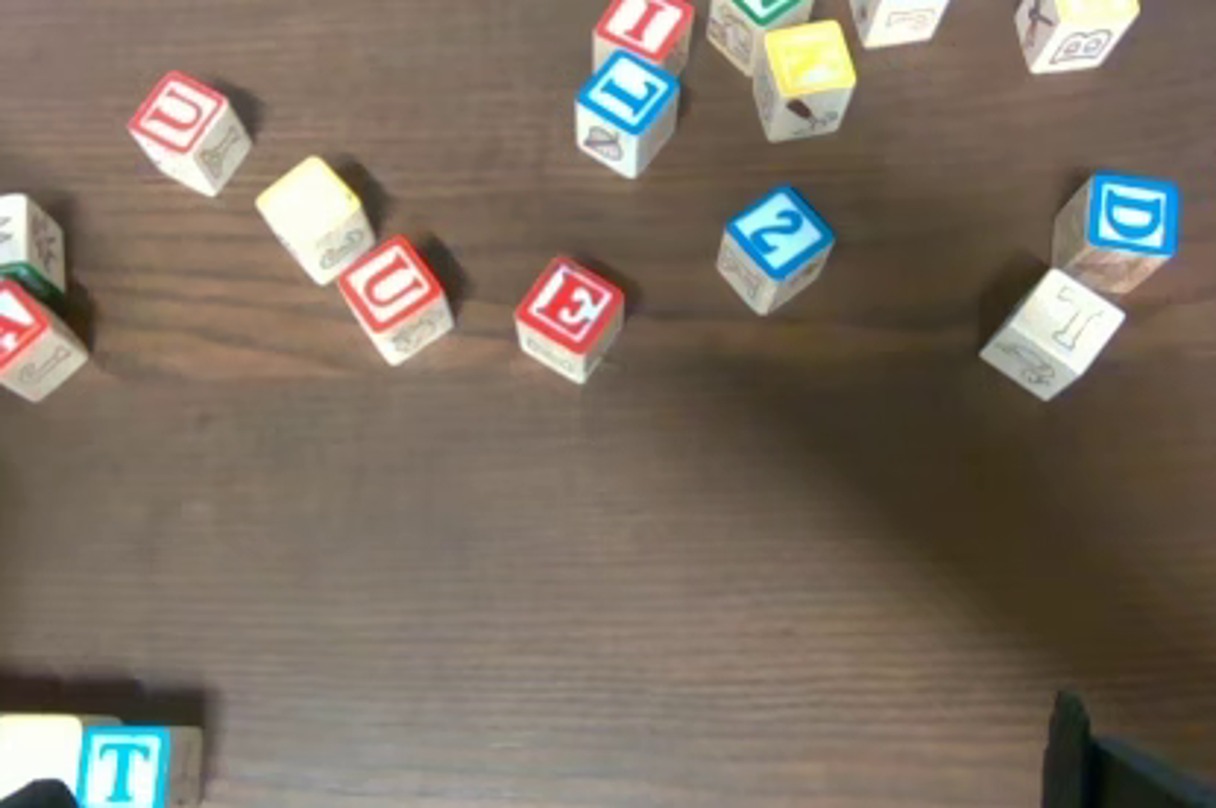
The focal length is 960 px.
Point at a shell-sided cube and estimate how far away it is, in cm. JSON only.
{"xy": [188, 133], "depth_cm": 36.8}
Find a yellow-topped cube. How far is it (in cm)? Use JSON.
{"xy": [801, 83], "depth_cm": 36.2}
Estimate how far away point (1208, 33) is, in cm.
39.5
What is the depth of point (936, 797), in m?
0.33
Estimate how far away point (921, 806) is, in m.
0.33
